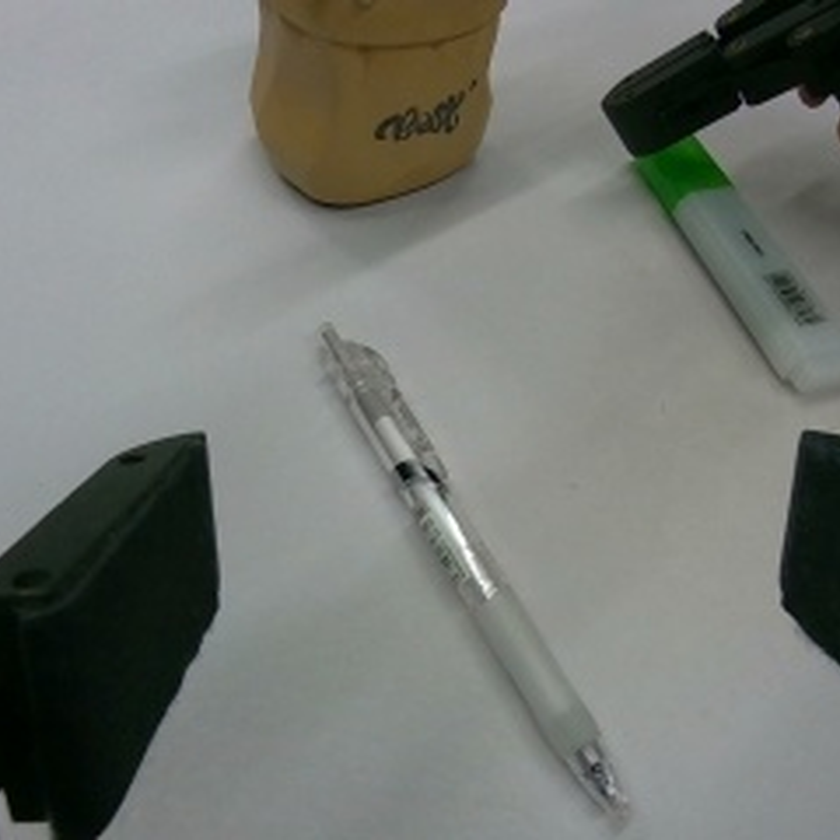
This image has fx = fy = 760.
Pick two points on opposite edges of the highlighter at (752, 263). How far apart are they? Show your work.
True size ≈ 2.4 cm
Endpoints: (720, 285), (778, 246)
Apparent size = √((778 − 720)² + (285 − 246)²) = 70 px
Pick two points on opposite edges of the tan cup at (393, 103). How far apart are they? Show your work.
True size ≈ 8.0 cm
Endpoints: (253, 103), (491, 103)
Apparent size = 491 − 253 = 238 px
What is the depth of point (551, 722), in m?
0.169
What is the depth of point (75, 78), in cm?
29.2
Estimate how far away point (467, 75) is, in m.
0.243
